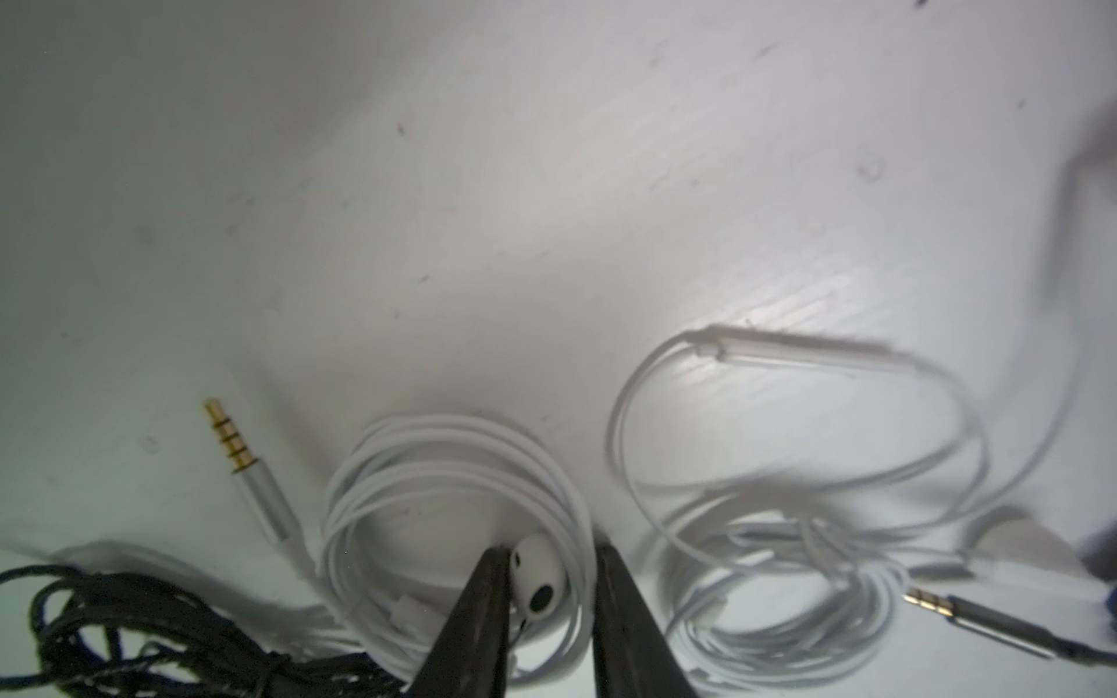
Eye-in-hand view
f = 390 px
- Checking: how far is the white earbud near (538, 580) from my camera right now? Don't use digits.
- nine centimetres
